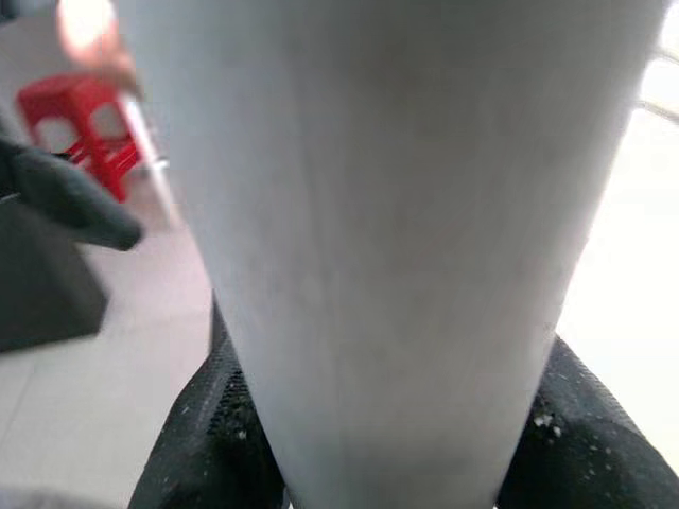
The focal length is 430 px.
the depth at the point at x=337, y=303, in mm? Around 48 mm
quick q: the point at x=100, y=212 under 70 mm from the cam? No
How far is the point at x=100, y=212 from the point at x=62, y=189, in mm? Around 18 mm
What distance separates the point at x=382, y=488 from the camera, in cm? Around 5.6 cm
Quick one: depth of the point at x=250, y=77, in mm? Around 40 mm
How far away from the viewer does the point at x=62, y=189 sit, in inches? Around 7.1 in
